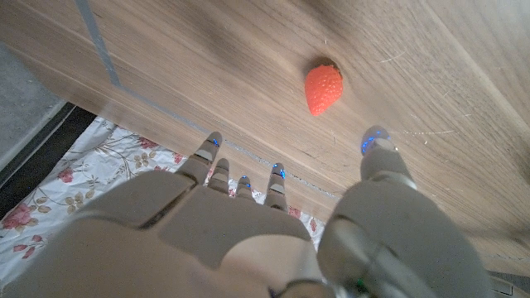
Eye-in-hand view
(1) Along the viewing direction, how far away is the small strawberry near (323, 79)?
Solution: roughly 17.9 cm
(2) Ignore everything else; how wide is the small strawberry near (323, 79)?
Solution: roughly 3.5 cm
